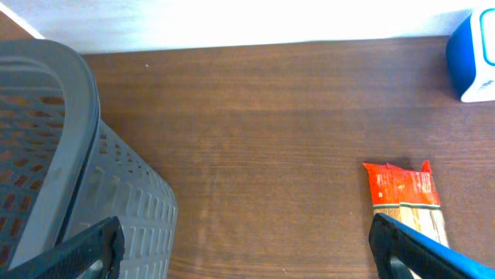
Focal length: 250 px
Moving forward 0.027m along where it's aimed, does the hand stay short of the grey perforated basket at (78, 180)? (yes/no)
yes

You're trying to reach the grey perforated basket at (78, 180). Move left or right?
left

